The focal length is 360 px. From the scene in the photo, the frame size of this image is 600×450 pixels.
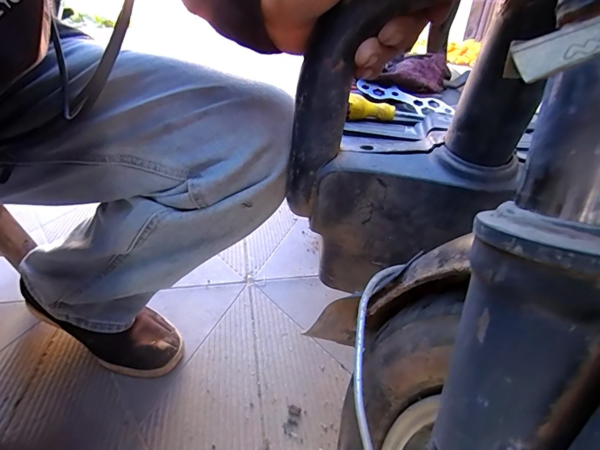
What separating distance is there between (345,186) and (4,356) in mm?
559

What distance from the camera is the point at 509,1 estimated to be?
21.1 centimetres

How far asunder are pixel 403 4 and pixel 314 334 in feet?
0.84

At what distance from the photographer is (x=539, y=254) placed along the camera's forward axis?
89 mm

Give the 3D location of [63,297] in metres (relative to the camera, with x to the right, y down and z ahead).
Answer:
(-0.296, 0.091, 0.446)

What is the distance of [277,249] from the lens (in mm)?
763

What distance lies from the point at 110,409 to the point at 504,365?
496mm

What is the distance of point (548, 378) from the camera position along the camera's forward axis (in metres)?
0.10

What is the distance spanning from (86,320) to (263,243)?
14.96 inches

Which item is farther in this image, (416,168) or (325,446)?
(325,446)

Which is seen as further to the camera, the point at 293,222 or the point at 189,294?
the point at 293,222

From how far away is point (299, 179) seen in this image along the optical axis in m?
0.31

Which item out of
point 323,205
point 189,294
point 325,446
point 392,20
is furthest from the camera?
point 189,294

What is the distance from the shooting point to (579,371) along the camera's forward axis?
0.09m

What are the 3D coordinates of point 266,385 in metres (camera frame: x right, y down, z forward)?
(-0.045, 0.218, 0.483)

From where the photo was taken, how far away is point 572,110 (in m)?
0.09

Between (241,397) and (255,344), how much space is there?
0.09m

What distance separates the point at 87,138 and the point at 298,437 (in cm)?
39.9

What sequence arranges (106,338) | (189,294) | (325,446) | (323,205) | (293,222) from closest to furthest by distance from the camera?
(323,205)
(325,446)
(106,338)
(189,294)
(293,222)

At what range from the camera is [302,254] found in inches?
29.60

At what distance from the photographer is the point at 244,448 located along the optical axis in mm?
414

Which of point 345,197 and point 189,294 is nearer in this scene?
point 345,197

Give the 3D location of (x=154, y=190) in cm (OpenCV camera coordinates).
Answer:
(-14.0, -3.3, 34.1)
